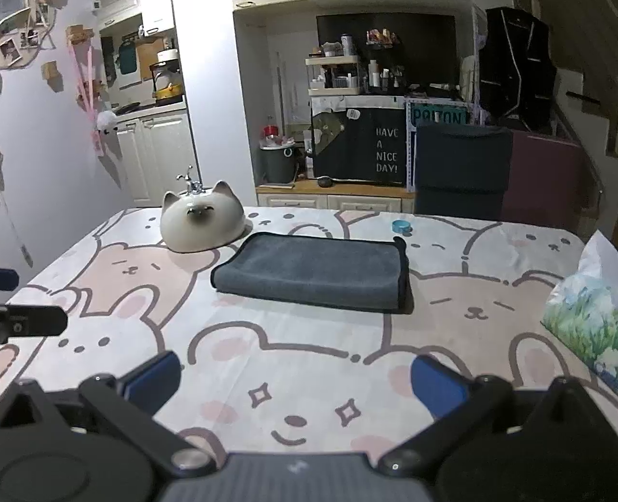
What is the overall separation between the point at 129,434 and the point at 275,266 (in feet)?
1.75

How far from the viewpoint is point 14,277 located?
0.22 meters

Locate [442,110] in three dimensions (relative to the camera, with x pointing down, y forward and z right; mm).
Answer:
(-845, 1918, 799)

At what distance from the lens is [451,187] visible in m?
1.28

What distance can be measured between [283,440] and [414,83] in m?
2.42

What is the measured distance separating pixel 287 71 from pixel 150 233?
2.11 meters

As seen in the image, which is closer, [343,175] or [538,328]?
[538,328]

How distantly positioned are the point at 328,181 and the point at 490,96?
46.95 inches

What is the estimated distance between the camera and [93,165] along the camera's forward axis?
1141mm

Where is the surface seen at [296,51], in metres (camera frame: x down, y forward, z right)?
(-1.470, 2.334, -0.082)

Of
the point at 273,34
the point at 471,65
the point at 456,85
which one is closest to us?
the point at 471,65

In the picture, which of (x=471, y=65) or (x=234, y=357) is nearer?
(x=234, y=357)

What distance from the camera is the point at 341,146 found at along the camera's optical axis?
7.446 ft

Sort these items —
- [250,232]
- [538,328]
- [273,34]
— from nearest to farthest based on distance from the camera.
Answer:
[538,328], [250,232], [273,34]

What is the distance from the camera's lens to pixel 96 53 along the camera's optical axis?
1.03 m

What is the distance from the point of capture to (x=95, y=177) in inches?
45.78

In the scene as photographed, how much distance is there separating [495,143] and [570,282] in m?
0.95

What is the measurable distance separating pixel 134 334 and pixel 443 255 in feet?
1.74

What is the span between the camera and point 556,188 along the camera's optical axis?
166.9 cm

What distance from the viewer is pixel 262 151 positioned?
2.40m

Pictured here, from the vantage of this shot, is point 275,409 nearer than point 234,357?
Yes

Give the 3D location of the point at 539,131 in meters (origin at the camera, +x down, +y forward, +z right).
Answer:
(-0.728, 1.716, 1.369)

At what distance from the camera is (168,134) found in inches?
95.66
